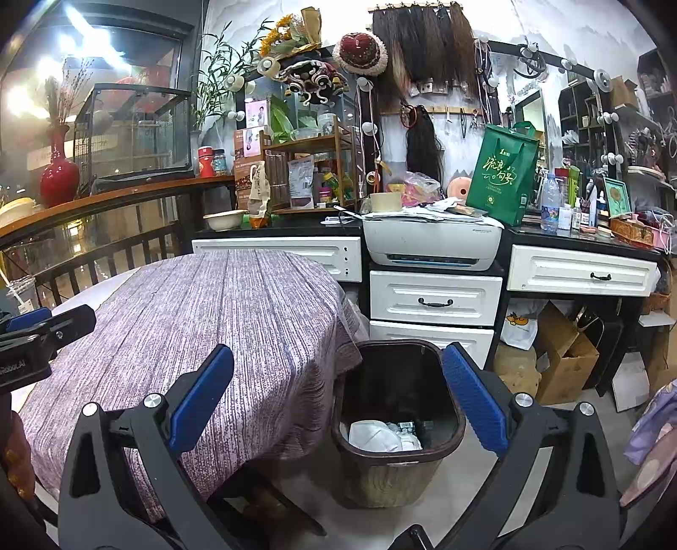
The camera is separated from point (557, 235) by 60.7 centimetres.
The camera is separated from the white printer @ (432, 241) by 69.6 centimetres.
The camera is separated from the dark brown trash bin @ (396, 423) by 61.1 centimetres.
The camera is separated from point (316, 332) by 31.1 centimetres.
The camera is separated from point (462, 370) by 8.9 centimetres.
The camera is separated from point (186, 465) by 14.3 centimetres.
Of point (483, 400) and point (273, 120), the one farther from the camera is point (273, 120).
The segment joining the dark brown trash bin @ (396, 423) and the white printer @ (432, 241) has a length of 51.4 centimetres.
